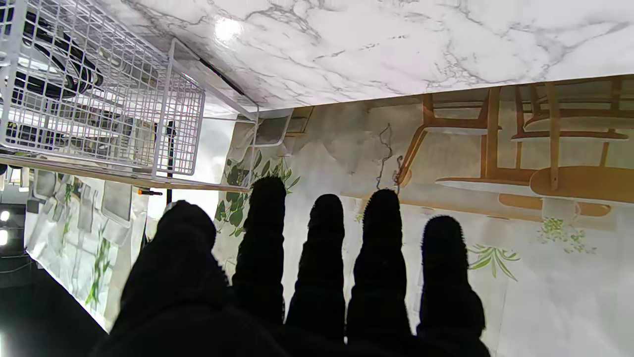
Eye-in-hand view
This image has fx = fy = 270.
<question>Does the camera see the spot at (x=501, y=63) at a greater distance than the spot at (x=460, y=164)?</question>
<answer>No.</answer>
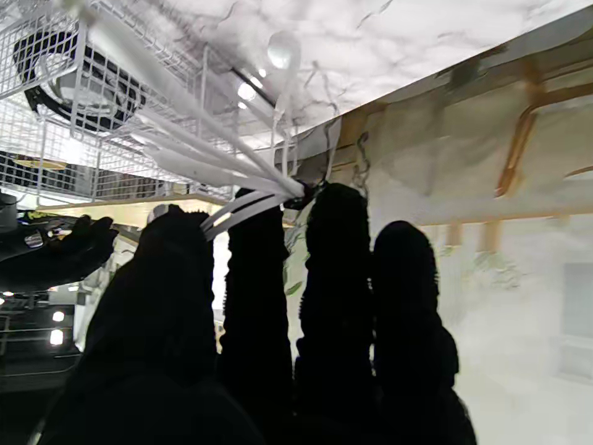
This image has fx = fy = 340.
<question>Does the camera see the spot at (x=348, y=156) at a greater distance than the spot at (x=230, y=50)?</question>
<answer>Yes.</answer>
